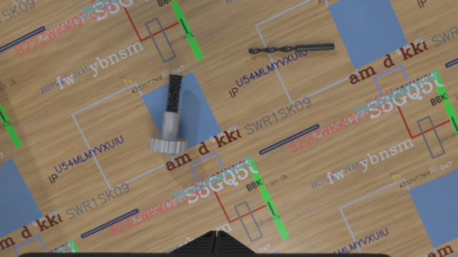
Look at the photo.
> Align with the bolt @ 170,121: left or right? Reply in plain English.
To line up with the bolt @ 170,121, the gripper must shift left.
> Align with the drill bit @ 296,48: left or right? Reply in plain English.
To line up with the drill bit @ 296,48, the gripper must shift right.
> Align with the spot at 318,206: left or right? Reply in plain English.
To line up with the spot at 318,206, the gripper must shift right.
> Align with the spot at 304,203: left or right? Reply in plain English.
To line up with the spot at 304,203, the gripper must shift right.
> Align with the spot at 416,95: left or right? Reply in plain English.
To line up with the spot at 416,95, the gripper must shift right.
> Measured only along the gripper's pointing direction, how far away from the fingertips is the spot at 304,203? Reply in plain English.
Counting only the direction the gripper points, the spot at 304,203 is ahead of the jaw tips by 103 mm.
